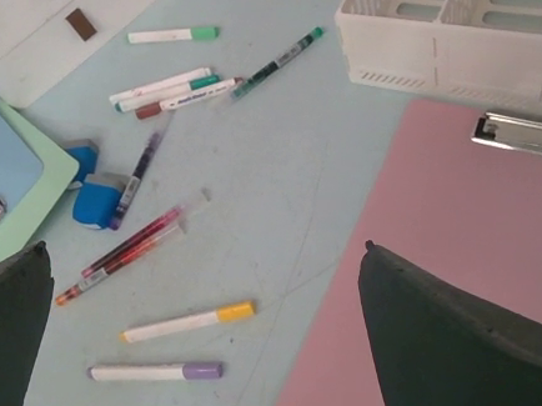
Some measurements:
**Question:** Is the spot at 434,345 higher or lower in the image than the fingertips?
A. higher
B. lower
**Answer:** B

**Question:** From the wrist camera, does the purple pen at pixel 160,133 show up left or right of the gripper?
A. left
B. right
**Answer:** A

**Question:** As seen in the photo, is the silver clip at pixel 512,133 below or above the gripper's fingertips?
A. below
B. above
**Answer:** B

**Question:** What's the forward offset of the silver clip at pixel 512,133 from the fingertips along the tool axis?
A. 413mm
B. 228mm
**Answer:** B

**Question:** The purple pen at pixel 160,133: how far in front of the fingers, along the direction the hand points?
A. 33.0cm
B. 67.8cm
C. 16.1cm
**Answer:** A

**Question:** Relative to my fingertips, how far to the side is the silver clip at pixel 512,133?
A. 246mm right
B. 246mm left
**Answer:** A

